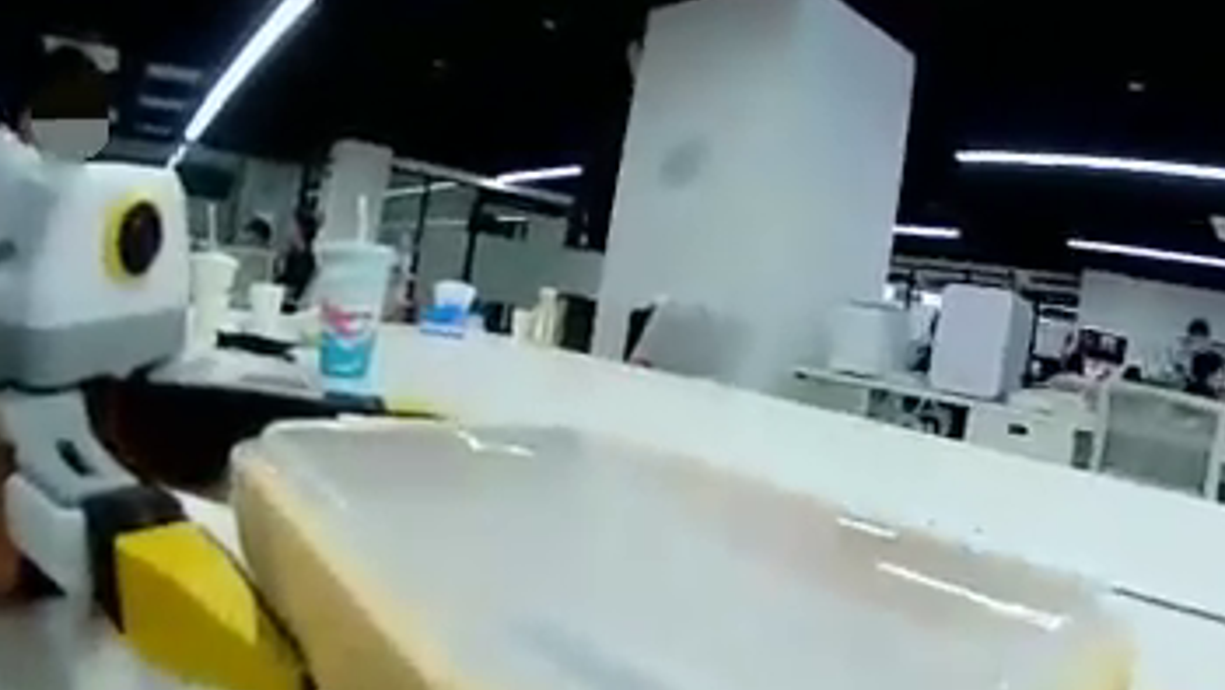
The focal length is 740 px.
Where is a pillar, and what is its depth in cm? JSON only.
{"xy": [761, 173], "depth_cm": 310.1}
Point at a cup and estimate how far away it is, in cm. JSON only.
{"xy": [355, 295], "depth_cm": 77.5}
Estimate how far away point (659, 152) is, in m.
3.501
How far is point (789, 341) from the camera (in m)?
3.180
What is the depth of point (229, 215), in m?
4.934
